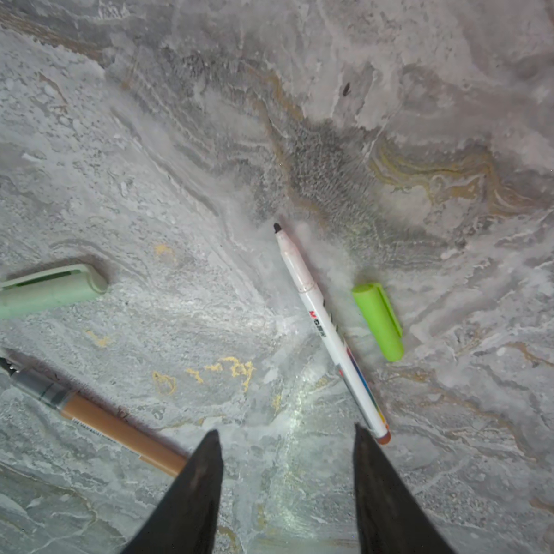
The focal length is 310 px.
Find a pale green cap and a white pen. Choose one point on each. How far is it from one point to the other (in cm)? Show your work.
Pale green cap: pixel (46, 291), depth ≈ 14.9 cm
White pen: pixel (329, 327), depth ≈ 15.3 cm
Gap in the image plane ≈ 13.7 cm
Depth gap = 15.3 − 14.9 = 0.4 cm
Distance = √(gap in the image plane² + depth gap²) = √(13.7² + 0.4²) = 13.7 cm
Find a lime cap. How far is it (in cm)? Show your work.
Location: (379, 321)
Edge pixels: (364, 284), (401, 358)
Apparent size = √((401 − 364)² + (358 − 284)²) = 83 px
True size ≈ 4.2 cm
Distance = focal length × true size / apparent size = 310 × 4.2 / 83 = 15.7 cm
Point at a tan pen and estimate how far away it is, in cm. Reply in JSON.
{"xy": [112, 423], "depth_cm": 18.0}
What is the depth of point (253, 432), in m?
0.19
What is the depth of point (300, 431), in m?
0.19
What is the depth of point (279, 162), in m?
0.14
